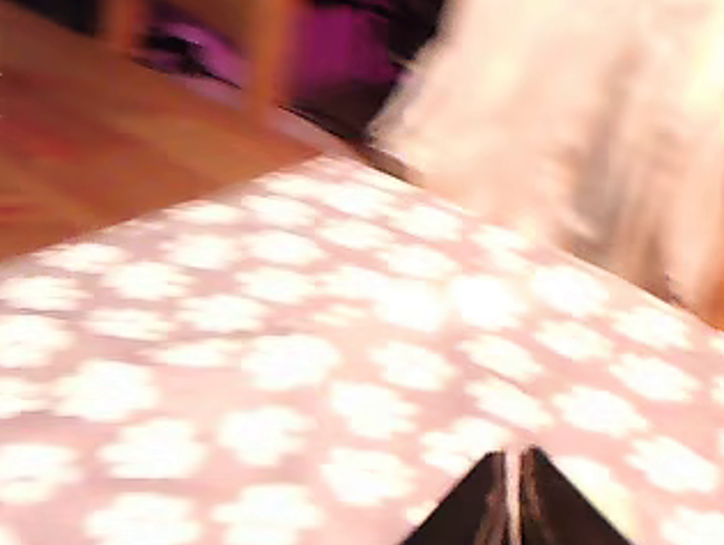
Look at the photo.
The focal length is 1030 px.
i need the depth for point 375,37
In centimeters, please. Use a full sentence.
Point 375,37 sits 305.9 centimeters from the camera.
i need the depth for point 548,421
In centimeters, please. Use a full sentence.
Point 548,421 sits 43.5 centimeters from the camera.
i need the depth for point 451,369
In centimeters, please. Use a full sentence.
Point 451,369 sits 46.3 centimeters from the camera.
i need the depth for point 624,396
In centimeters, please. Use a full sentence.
Point 624,396 sits 45.3 centimeters from the camera.
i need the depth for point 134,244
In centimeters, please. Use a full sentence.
Point 134,244 sits 55.0 centimeters from the camera.
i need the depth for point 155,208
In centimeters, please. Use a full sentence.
Point 155,208 sits 59.3 centimeters from the camera.
